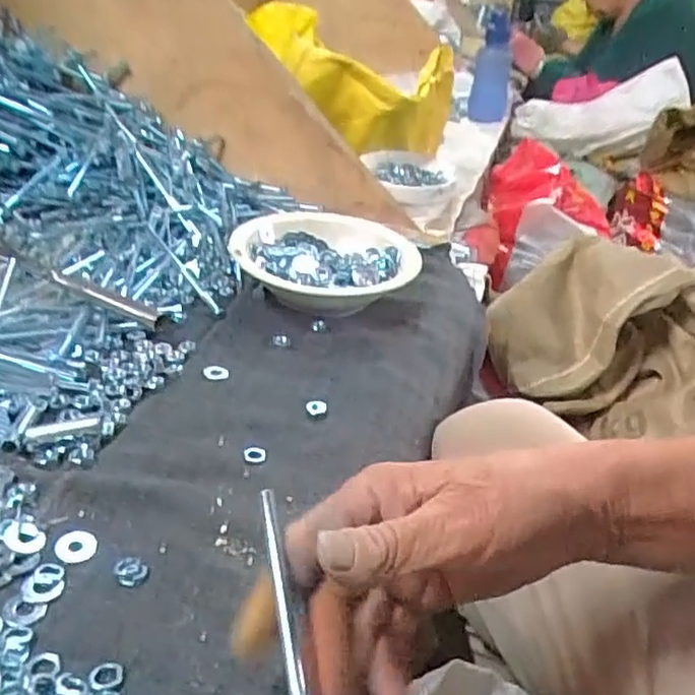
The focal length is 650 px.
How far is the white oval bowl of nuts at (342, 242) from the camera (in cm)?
61.2
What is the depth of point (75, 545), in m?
0.331
